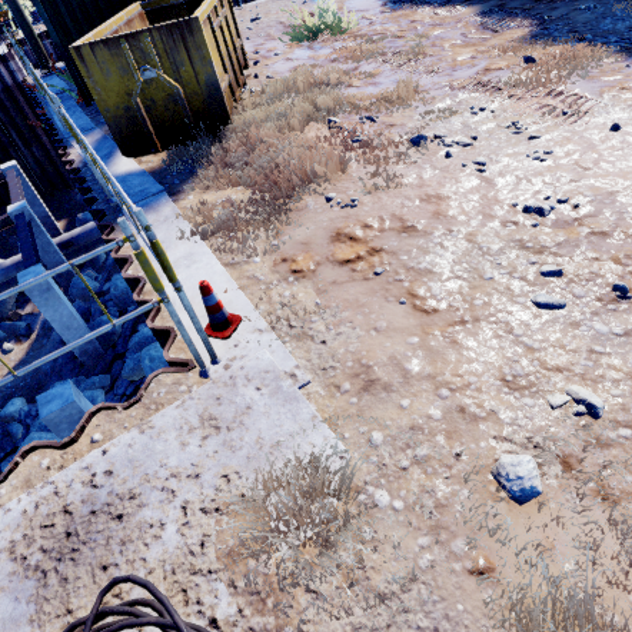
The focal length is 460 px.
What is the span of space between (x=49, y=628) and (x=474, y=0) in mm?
13595

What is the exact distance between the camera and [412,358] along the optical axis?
127 inches

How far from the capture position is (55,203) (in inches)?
933

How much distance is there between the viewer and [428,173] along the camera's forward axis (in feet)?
16.6

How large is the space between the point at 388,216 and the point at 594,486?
2964mm

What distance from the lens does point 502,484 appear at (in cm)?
244

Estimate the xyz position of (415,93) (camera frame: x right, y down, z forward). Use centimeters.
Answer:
(158, -354, 703)

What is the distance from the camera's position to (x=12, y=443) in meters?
13.4

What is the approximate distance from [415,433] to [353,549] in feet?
2.42

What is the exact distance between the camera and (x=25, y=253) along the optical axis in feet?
41.9

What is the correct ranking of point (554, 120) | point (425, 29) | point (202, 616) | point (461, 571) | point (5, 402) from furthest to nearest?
1. point (5, 402)
2. point (425, 29)
3. point (554, 120)
4. point (202, 616)
5. point (461, 571)

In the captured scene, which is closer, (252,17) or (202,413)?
(202,413)

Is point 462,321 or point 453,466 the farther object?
point 462,321

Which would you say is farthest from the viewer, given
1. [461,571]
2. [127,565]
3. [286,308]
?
[286,308]

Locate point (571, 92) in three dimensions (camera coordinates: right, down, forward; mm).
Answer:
(3400, -2992, 5911)

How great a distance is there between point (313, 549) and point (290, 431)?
744 mm

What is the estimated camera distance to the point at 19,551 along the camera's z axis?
283 cm

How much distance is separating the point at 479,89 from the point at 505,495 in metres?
6.18

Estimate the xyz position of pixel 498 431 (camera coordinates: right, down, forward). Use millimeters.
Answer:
(1056, 657, 2699)

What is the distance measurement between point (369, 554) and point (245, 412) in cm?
124

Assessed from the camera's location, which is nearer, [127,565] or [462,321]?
[127,565]

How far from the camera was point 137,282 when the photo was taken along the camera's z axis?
15.7 ft

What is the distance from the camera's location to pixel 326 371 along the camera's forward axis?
3386mm
